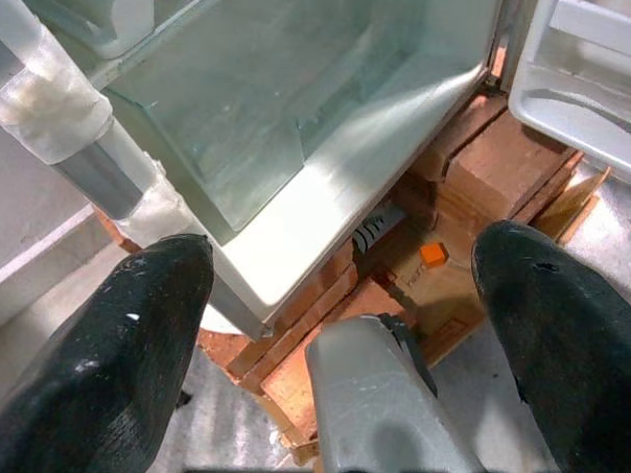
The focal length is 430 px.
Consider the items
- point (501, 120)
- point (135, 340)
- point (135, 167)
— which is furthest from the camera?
point (501, 120)

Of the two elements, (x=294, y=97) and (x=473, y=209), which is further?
(x=473, y=209)

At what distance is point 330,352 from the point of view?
284 millimetres

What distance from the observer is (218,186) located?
0.385 m

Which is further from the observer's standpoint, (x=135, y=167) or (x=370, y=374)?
(x=370, y=374)

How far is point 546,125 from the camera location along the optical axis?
40.2 cm

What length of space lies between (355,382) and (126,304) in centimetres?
20.2

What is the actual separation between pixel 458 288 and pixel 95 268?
613mm

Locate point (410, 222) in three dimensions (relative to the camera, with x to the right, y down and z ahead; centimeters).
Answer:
(15.4, -2.2, 68.8)

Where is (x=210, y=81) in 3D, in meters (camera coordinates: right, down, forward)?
(-0.078, -0.115, 0.315)

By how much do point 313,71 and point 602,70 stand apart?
0.246 metres

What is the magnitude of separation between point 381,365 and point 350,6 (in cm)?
32.7

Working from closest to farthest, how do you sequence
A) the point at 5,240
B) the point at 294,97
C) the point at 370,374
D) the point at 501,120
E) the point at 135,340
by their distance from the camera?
the point at 135,340, the point at 370,374, the point at 294,97, the point at 501,120, the point at 5,240

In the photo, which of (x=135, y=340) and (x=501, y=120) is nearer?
(x=135, y=340)

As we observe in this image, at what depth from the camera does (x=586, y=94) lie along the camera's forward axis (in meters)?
0.362

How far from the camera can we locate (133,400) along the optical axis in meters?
0.062

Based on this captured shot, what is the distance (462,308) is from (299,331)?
9.42 inches

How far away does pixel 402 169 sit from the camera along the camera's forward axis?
46.4 centimetres

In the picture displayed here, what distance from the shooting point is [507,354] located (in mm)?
87

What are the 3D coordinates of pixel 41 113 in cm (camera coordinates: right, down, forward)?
(-9.5, -4.3, 14.6)

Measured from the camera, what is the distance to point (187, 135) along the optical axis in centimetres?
32.5

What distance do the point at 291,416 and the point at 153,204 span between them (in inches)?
15.90

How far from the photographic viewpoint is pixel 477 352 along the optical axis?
0.605m
